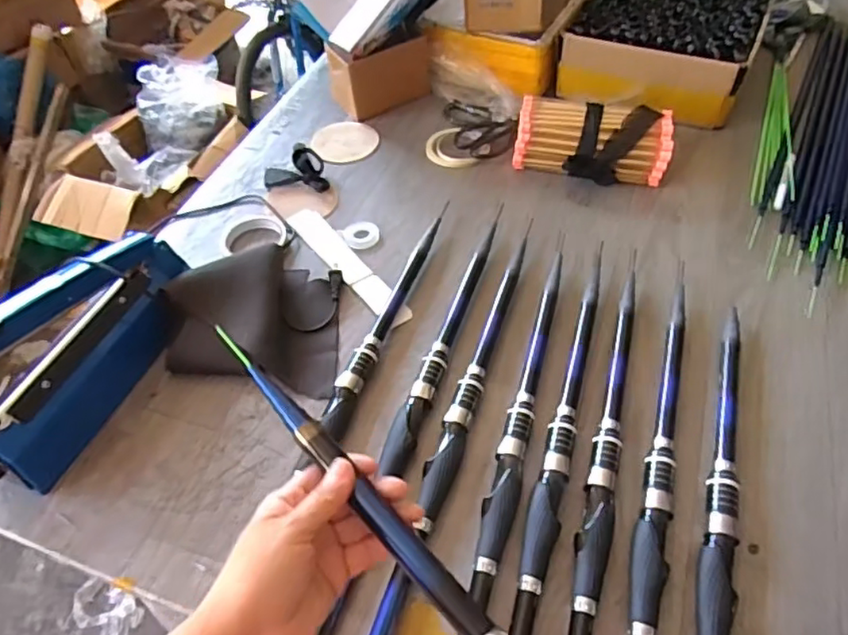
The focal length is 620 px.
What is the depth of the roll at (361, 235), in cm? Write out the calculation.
Opposite edges: (342, 235), (380, 235)
Real size ~ 5.2 cm
Size in the image = 380 - 342 = 38 px
Depth = focal length * real size / size in the image = 620 * 5.2 / 38 = 84.8 cm
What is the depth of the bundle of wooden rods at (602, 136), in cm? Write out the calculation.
Opposite edges: (517, 135), (674, 150)
Real size ~ 22.7 cm
Size in the image = sqrt((674 - 517)**2 + (150 - 135)**2) = 158 px
Depth = focal length * real size / size in the image = 620 * 22.7 / 158 = 89.1 cm
